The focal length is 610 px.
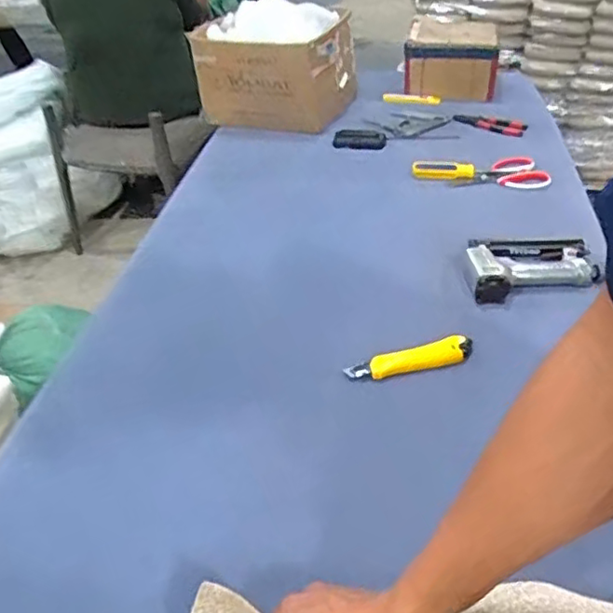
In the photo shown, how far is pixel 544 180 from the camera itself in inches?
43.66

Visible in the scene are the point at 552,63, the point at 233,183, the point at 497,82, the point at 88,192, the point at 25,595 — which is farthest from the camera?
the point at 88,192

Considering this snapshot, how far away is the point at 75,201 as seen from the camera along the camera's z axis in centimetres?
253.0

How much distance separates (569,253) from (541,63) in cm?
140.6

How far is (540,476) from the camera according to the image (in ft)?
1.184

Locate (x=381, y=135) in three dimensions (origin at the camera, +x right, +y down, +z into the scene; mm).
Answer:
(159, -363, 1283)

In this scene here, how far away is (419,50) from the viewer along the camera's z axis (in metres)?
1.373

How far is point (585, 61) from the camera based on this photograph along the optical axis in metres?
2.042

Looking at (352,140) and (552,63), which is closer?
(352,140)

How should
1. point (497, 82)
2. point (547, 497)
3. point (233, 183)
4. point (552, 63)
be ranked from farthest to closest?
point (552, 63)
point (497, 82)
point (233, 183)
point (547, 497)

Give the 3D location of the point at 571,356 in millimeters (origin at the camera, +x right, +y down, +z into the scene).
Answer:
(155, 29, 356)

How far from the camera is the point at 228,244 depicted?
1101mm

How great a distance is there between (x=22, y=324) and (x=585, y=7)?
1.930 metres

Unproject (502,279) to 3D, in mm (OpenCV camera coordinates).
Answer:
(277, -38, 857)

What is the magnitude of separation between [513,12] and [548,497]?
208.2cm

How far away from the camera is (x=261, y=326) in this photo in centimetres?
100.4

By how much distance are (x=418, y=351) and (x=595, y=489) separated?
428 millimetres

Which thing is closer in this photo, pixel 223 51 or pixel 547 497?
pixel 547 497

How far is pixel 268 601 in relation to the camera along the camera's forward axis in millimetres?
644

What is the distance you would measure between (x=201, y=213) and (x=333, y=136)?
1.161 ft

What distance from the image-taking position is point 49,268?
94.39 inches

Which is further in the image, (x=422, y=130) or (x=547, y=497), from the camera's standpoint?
(x=422, y=130)

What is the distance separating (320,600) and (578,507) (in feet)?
0.655
